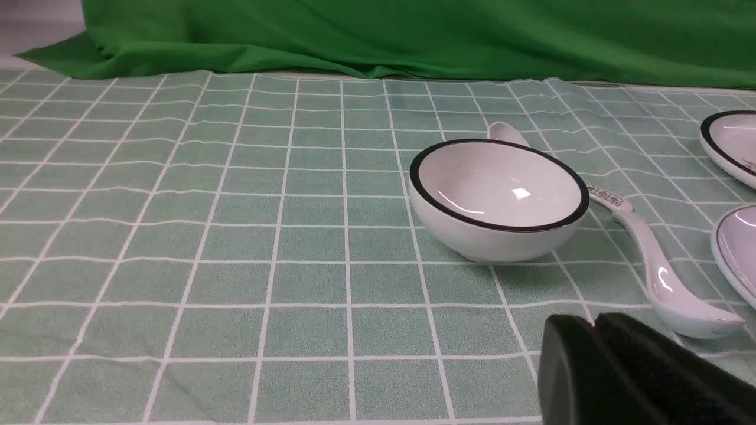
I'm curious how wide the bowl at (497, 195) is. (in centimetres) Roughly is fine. 11 cm
